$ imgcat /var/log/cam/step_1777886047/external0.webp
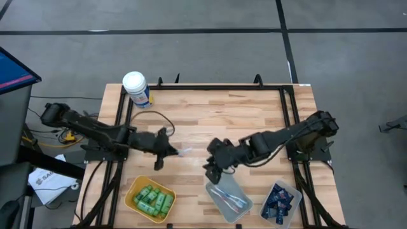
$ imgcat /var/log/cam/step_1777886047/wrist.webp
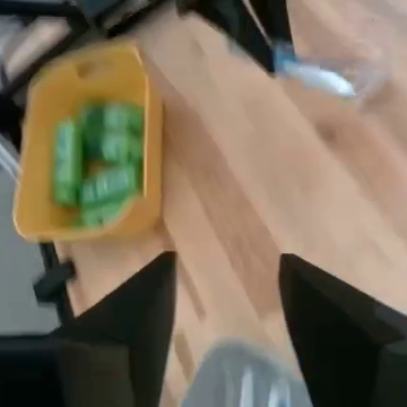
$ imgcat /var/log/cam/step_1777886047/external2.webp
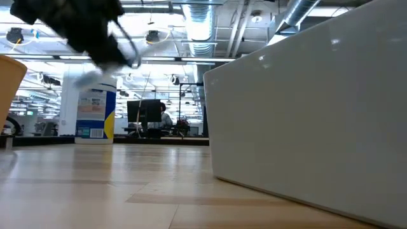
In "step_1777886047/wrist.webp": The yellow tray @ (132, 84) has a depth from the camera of 42.1 centimetres.
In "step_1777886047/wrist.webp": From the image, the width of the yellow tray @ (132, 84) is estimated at 15.1 centimetres.
